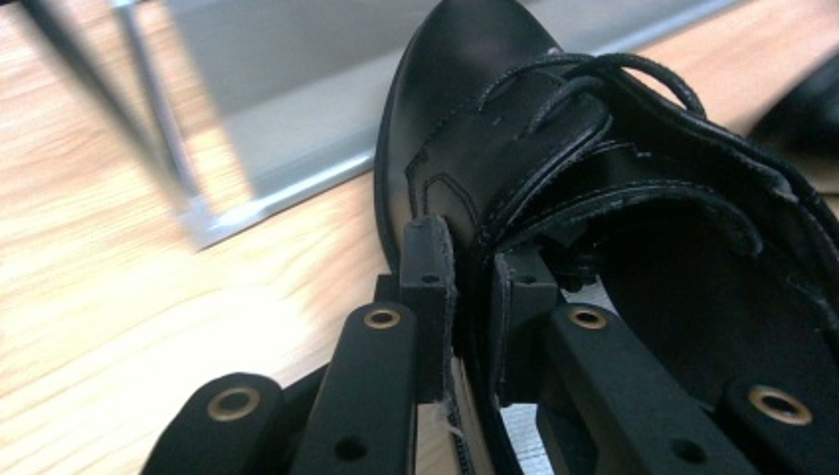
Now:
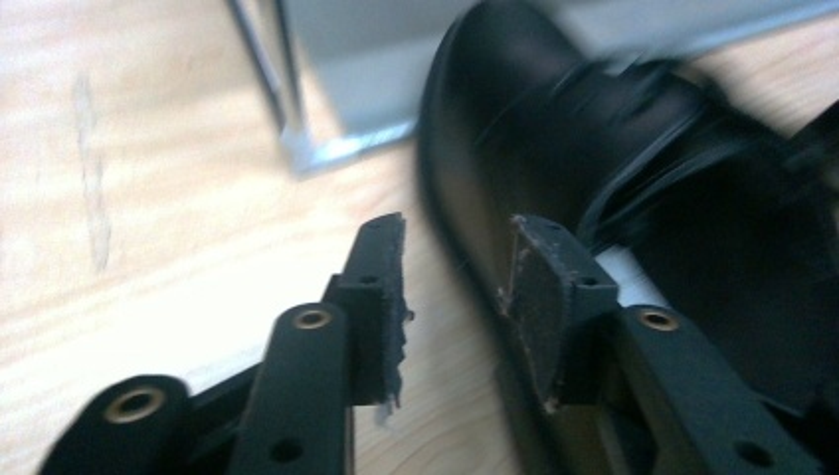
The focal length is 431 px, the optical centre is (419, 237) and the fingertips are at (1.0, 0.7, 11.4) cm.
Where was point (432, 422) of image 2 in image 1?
out of view
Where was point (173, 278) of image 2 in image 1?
[67, 383]
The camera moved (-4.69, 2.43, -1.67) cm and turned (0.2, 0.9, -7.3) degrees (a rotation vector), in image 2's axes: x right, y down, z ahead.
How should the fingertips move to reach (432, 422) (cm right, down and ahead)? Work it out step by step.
In image 1: out of view, so can't triangulate
Depth by eye ≈ 16.7 cm
Right of the camera = (x − centre x) × depth / focal length = (432 − 419) × 16.7 / 431 = 0.5 cm
Down from the camera = (y − centre y) × depth / focal length = (422 − 237) × 16.7 / 431 = 7.2 cm
From the fingertips = (right, down, depth) − fingertips = (0.5, 7.2, 16.7) − (1.0, 0.7, 11.4) = (-0.5, 6.5, 5.3) cm
If I closed now, would that point be between the fingertips? no
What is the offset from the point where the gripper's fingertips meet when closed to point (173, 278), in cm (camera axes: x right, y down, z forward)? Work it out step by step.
In image 1: (67, 383)
Lens distortion: small
Corrected for the turn = (67, 383) rotated by (-0.2, -0.9, 7.3) degrees = (39, 340)
Disparity in x = 39 − 173 = -134 px
Pixels from centre = 39 − 419 = -380 px
Depth = (focal length × move right − pixels from centre × move ahead) / disparity = (431 × (-4.69) − (-380) × (-1.67)) / (-134) = (-2021.39 − 634.6) / (-134) = -2655.99 / (-134) = 19.8 cm
Right of the camera = (x − centre x) × depth / focal length = (173 − 419) × 19.8 / 431 = -11.3 cm
Down from the camera = (y − centre y) × depth / focal length = (278 − 237) × 19.8 / 431 = 1.9 cm
From the fingertips = (right, down, depth) − fingertips = (-11.3, 1.9, 19.8) − (1.0, 0.7, 11.4) = (-12.3, 1.2, 8.4) cm
If I closed now, would that point be between the fingertips? no
